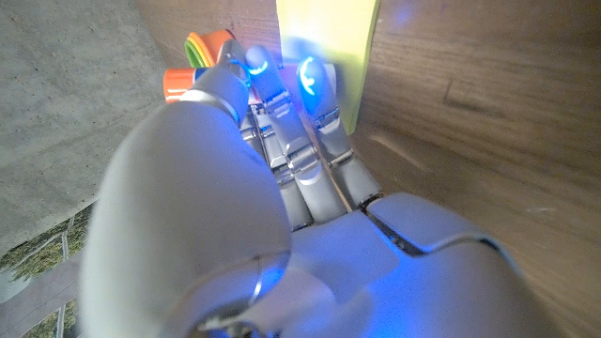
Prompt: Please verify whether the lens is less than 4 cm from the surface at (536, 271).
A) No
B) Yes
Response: A)

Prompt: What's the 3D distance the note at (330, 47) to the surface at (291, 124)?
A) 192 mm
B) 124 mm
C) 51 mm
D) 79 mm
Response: C)

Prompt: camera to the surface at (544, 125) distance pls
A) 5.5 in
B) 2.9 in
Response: B)

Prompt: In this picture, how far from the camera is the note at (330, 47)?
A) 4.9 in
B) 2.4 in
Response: A)

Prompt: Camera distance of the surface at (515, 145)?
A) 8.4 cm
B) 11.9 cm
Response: A)

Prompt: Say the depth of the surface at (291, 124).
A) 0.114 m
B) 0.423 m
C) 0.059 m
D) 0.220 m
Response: A)

